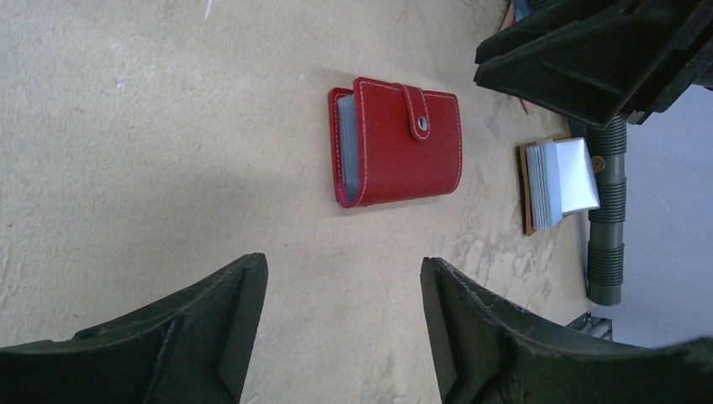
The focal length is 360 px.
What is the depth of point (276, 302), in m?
0.197
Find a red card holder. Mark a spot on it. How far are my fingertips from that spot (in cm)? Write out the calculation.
Where the fingertips would meet: at (343, 263), depth ≈ 14.8 cm
Red card holder: at (409, 140), depth ≈ 23.2 cm
Ahead = object depth - fingertip depth = 23.2 - 14.8 = 8.4 cm
Right of the fingertips ≈ 3.8 cm
Down from the fingertips ≈ -6.4 cm
Distance = √(ahead² + right² + down²) = √(8.4² + 3.8² + (-6.4)²) = 11.2 cm
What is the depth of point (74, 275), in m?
0.138
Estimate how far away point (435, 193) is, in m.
0.264
